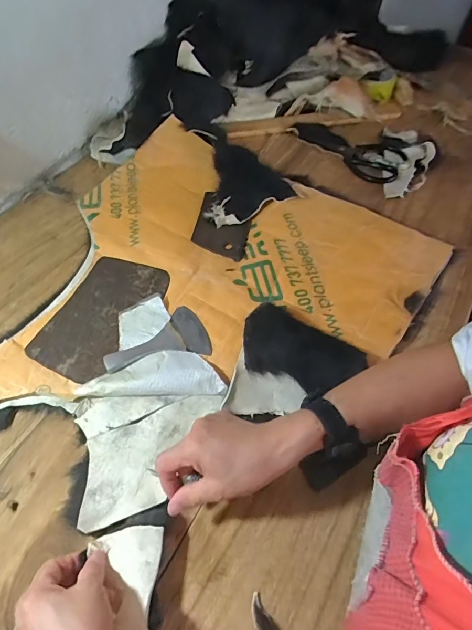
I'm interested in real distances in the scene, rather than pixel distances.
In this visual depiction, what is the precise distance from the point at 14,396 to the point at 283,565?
0.368m

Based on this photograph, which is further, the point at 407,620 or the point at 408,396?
the point at 408,396

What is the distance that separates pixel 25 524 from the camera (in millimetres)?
424

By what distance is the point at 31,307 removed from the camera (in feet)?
1.920

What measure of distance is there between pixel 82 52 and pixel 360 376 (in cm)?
75.5

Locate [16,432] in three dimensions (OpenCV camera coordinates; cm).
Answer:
(-26.7, 14.3, 47.9)

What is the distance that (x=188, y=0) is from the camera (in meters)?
0.806

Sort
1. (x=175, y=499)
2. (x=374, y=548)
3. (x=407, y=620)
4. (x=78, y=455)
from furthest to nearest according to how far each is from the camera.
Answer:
(x=78, y=455), (x=175, y=499), (x=374, y=548), (x=407, y=620)

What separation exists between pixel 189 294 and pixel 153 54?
55.2 cm

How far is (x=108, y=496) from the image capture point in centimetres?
42.4

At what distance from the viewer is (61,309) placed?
1.885 feet

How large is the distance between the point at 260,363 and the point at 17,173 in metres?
0.556

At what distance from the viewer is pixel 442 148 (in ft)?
2.795

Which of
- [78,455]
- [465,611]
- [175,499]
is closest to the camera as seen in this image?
[465,611]

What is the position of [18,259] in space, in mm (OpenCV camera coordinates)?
(-353, -90, 638)

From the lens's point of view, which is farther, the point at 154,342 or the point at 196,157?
the point at 196,157

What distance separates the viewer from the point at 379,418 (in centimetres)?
38.4

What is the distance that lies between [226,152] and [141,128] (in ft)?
0.707

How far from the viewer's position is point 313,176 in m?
0.835

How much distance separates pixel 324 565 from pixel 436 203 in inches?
25.64

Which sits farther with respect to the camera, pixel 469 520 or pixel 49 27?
pixel 49 27

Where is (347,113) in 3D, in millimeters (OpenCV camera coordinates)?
(262, -473, 923)

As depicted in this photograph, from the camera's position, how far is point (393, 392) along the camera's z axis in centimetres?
39.2
